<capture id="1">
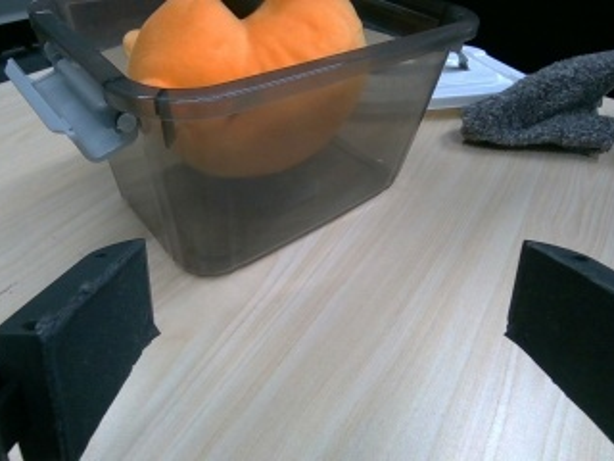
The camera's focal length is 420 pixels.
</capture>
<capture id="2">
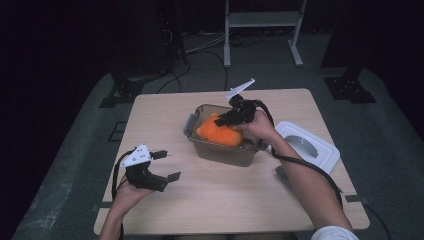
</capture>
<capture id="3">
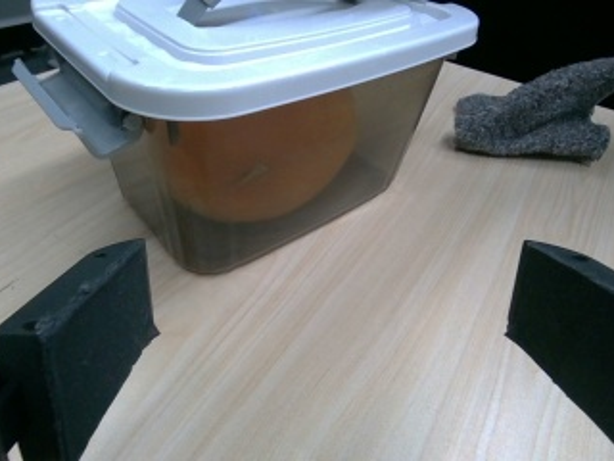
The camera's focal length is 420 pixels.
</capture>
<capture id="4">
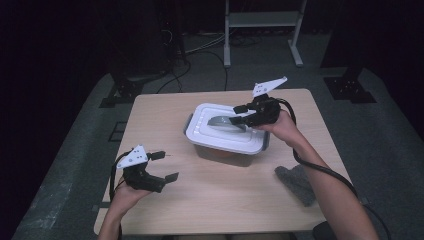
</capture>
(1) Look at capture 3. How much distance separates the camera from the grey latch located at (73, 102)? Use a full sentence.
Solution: The depth of the grey latch located at (73, 102) is 19.6cm.
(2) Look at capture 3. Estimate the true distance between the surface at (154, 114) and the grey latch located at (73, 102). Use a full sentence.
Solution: Going straight from the surface at (154, 114) to the grey latch located at (73, 102) covers 6.4cm.
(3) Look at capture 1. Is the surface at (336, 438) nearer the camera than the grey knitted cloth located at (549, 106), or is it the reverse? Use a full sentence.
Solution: The nearer to the camera, of the surface at (336, 438) and the grey knitted cloth located at (549, 106), is the surface at (336, 438).
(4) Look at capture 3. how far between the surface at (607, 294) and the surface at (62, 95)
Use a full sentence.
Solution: The surface at (607, 294) and the surface at (62, 95) sit about 22.8cm from each other.
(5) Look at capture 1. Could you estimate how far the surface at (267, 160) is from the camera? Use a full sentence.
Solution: The distance from the camera to the surface at (267, 160) is 21.6cm.
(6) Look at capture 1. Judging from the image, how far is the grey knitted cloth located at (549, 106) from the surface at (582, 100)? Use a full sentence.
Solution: Taking depth into account, the grey knitted cloth located at (549, 106) and the surface at (582, 100) are 3.6cm apart.
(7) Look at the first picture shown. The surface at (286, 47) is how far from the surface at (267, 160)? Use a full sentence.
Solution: As the crow flies, the surface at (267, 160) to the surface at (286, 47) is 5.8cm.
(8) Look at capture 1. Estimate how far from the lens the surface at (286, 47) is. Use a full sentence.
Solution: The distance between the lens and the surface at (286, 47) is 21.2cm.
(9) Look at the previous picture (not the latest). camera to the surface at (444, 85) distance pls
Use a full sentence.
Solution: From the lens, the surface at (444, 85) is about 52.0cm away.
